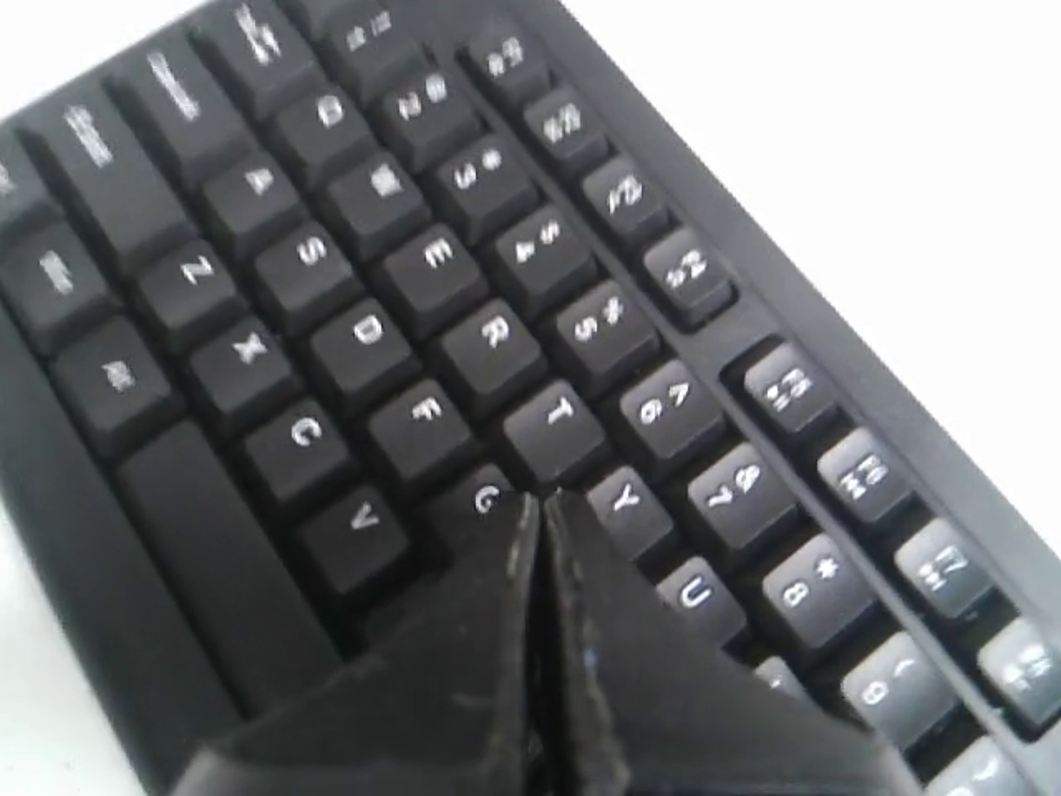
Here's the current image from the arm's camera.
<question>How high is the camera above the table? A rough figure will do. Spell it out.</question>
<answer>One hundred sixty-three millimetres.</answer>
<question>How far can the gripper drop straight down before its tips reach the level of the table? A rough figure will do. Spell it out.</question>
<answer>Thirty-nine millimetres.</answer>
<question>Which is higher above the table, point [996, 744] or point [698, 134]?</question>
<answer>Point [996, 744].</answer>
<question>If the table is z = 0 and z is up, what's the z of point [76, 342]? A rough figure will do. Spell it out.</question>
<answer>Eighteen millimetres.</answer>
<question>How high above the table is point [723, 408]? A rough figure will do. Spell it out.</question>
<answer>Twenty-two millimetres.</answer>
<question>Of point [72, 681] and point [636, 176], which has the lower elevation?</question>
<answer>Point [72, 681].</answer>
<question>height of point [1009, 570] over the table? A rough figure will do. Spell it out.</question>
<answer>Twenty-four millimetres.</answer>
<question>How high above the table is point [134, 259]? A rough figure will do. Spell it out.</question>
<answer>Nineteen millimetres.</answer>
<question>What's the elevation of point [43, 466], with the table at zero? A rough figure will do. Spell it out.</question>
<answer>Sixteen millimetres.</answer>
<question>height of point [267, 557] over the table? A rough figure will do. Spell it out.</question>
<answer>Twenty millimetres.</answer>
